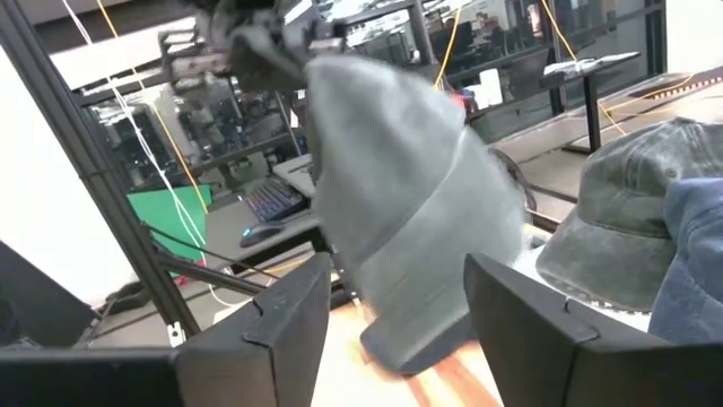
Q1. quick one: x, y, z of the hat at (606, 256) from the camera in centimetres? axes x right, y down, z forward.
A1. (22.8, 5.0, 34.8)

